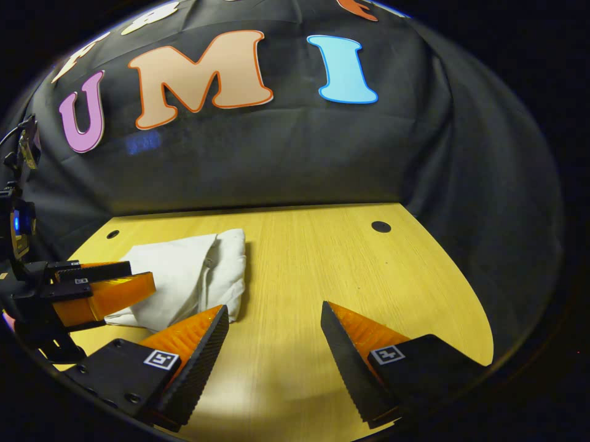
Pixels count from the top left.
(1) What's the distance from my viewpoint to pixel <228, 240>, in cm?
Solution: 38.2 centimetres
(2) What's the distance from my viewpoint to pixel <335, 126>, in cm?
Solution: 44.9 centimetres
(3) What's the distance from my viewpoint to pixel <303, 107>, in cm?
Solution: 40.7 centimetres
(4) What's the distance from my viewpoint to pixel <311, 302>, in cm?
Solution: 31.2 centimetres
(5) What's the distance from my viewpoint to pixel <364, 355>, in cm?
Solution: 7.9 centimetres
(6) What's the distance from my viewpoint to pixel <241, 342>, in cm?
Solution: 23.9 centimetres
